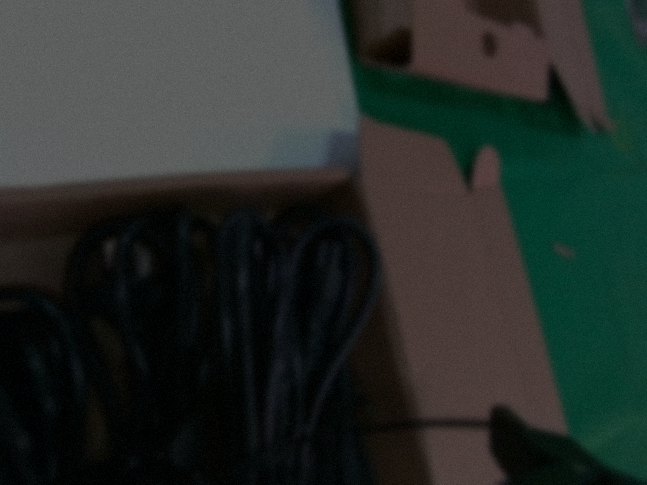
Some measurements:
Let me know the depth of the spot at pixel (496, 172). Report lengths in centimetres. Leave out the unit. 37.0
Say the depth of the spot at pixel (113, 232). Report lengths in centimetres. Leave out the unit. 17.8
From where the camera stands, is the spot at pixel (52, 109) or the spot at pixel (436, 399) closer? spot at pixel (52, 109)
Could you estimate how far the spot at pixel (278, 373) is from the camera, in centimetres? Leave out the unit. 15.5
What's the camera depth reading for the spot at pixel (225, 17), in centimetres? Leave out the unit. 25.1
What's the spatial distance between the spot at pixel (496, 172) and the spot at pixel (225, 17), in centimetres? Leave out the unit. 26.6
